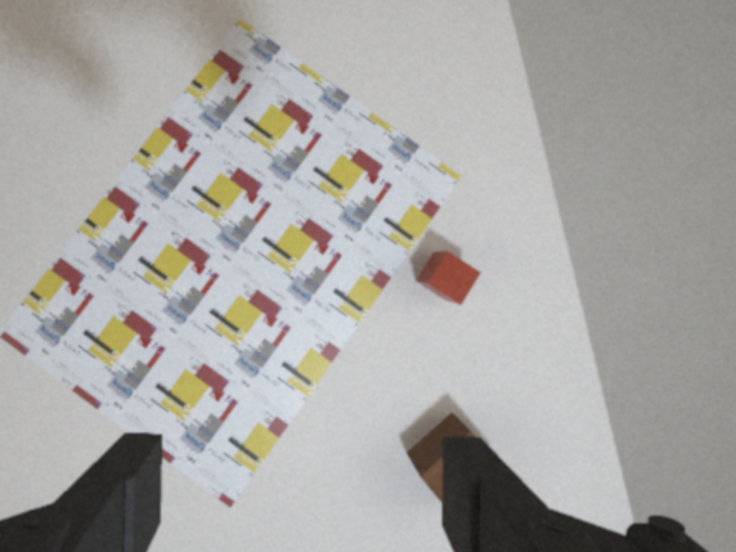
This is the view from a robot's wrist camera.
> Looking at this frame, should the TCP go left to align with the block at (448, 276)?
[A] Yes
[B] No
[B] No
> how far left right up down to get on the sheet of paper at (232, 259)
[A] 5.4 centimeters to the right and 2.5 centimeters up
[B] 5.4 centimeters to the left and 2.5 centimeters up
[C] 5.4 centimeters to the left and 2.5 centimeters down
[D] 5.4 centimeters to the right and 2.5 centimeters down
[B] 5.4 centimeters to the left and 2.5 centimeters up
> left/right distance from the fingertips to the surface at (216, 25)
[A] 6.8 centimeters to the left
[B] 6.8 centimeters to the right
[A] 6.8 centimeters to the left
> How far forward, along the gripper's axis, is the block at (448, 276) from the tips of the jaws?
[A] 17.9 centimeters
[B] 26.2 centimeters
[B] 26.2 centimeters
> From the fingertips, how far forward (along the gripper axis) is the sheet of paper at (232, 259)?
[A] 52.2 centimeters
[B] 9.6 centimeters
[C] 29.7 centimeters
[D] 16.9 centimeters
[C] 29.7 centimeters
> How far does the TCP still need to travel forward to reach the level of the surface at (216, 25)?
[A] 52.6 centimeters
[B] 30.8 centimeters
[B] 30.8 centimeters
